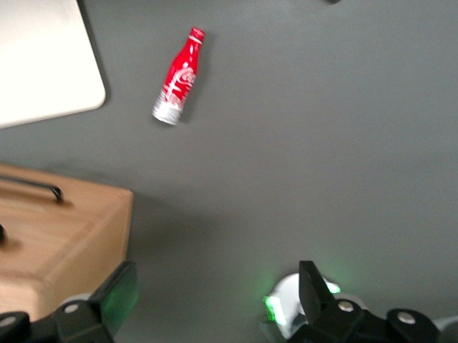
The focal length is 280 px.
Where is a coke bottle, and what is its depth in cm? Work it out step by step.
Pixel: (178, 78)
Opposite edges: (163, 121), (200, 29)
Span in the image = √((200 - 163)² + (121 - 29)²) = 99 px
True span ≈ 19.0 cm
Distance = focal length × true span / span in the image = 280 × 19.0 / 99 = 53.7 cm
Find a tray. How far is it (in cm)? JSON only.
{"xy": [44, 64], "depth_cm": 54.8}
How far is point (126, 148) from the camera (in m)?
0.61
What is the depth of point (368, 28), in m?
0.55
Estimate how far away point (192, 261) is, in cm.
70.0
